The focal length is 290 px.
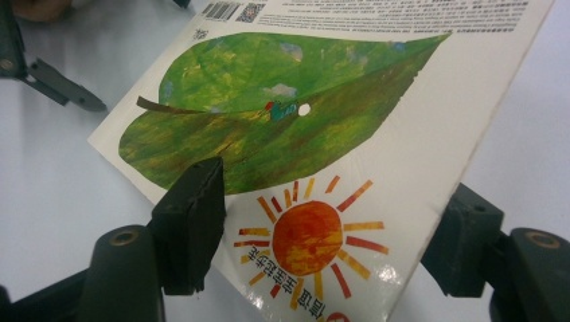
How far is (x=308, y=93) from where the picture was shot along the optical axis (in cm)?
12.2

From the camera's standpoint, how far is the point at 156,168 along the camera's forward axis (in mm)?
158

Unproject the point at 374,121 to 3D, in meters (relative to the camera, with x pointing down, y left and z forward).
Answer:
(-0.013, -0.028, 0.091)

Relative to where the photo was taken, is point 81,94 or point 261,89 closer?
point 261,89

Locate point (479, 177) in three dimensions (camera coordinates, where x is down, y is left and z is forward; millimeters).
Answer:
(8, -93, 138)

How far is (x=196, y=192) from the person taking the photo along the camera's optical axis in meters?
0.079

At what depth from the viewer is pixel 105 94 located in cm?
20.2

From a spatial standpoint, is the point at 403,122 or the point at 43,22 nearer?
the point at 403,122

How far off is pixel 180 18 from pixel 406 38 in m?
0.177

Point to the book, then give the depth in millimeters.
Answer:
(303,134), 107 millimeters

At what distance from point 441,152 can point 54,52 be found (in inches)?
11.13

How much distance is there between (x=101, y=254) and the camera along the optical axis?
0.210 feet

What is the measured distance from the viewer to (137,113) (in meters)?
0.183

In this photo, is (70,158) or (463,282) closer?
(463,282)

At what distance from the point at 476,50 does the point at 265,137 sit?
77mm

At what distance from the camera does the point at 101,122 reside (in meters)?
0.193

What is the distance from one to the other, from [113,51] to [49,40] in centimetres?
6.8

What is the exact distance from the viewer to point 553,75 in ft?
0.487
